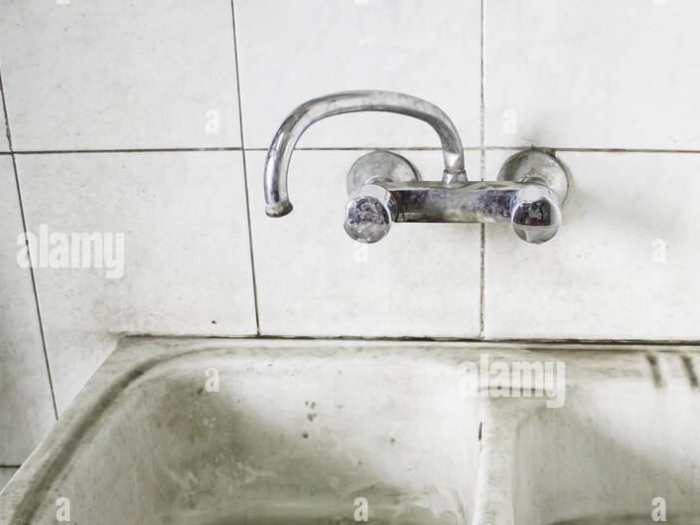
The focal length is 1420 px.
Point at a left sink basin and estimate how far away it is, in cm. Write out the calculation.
Location: (254, 475)
Edges: (19, 510), (476, 440)
Span in pixels = √((476 − 19)² + (510 − 440)²) = 462 px
Real span ≈ 38.9 cm
Distance = focal length × real span / span in pixels = 1420 × 38.9 / 462 = 119.6 cm
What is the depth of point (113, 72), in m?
1.135
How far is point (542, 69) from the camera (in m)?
1.126
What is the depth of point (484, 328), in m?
1.217
